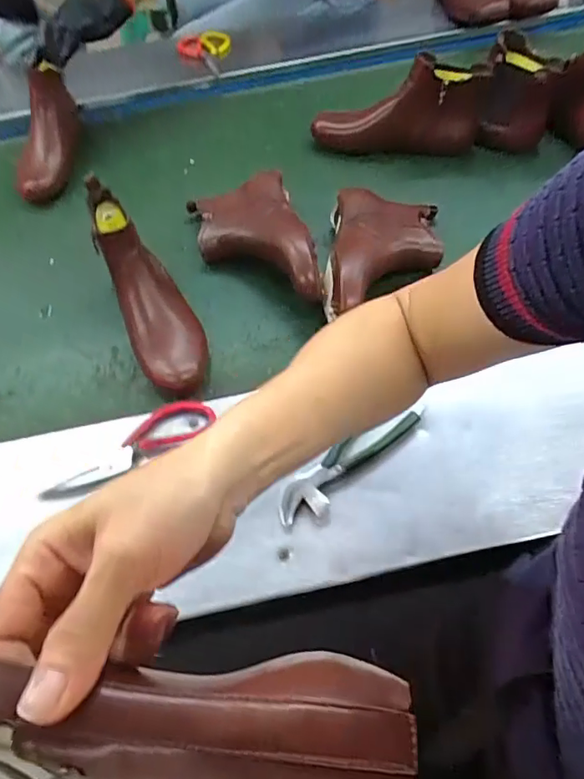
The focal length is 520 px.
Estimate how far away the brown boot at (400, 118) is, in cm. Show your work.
Edge pixels: (314, 118), (480, 117)
Real span: about 26.6 cm
Span in the image = sqrt((480 - 314)^2 + (118 - 117)^2) = 166 px
Distance from the camera = focal length * real span / span in the image = 520 * 26.6 / 166 = 83.3 cm
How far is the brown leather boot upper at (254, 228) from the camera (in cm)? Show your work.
Edge pixels: (261, 172), (316, 303)
Real span: about 19.9 cm
Span in the image = sqrt((316 - 261)^2 + (303 - 172)^2) = 142 px
Distance from the camera = focal length * real span / span in the image = 520 * 19.9 / 142 = 72.9 cm
